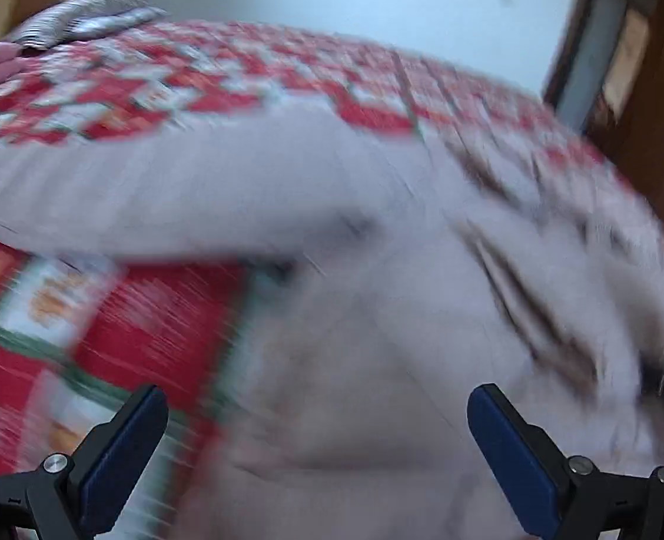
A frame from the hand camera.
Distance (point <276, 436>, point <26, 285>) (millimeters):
184
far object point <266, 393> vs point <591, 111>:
point <591, 111>
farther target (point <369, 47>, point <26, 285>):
point <369, 47>
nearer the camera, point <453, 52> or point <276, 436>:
point <276, 436>
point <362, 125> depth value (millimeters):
428
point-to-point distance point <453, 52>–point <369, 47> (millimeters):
1244
